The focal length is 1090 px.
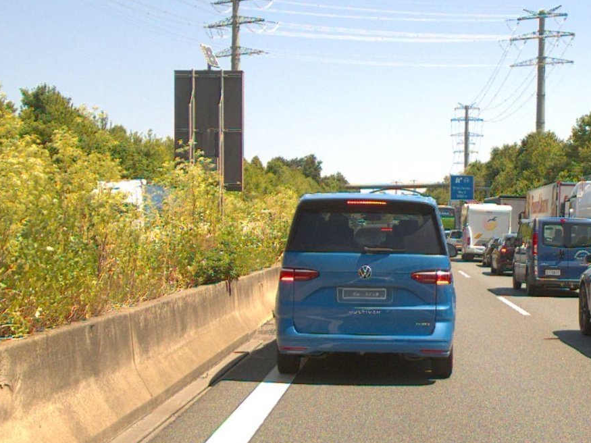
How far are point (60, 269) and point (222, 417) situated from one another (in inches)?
67.6

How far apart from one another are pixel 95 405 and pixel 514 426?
323 cm

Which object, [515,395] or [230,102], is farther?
[230,102]

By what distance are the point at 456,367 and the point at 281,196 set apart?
1661cm

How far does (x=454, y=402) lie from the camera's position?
9809 millimetres

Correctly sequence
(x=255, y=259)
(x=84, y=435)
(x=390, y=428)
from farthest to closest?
(x=255, y=259) → (x=390, y=428) → (x=84, y=435)

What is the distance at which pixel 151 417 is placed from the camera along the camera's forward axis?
9420 mm

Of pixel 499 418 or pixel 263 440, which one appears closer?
pixel 263 440

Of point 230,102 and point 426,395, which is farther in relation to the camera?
point 230,102

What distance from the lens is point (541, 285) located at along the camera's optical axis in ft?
90.6

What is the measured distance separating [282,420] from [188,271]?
479 cm

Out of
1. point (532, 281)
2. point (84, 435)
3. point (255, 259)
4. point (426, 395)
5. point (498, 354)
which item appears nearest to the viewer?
point (84, 435)

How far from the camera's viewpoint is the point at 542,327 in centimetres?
1781

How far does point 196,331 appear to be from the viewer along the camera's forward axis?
1260 cm

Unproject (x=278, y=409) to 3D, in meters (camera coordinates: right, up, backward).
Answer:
(-0.14, -1.55, -9.50)

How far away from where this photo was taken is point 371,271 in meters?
10.8

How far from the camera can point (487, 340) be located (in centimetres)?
1553

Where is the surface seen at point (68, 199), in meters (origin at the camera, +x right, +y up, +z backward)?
(-1.91, 0.18, -9.53)

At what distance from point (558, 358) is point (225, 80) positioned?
29.9ft

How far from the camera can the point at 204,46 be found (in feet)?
66.3

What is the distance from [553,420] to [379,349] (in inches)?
92.6

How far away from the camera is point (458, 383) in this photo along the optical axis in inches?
433

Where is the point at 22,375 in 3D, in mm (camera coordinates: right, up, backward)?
(-1690, -915, -7015)
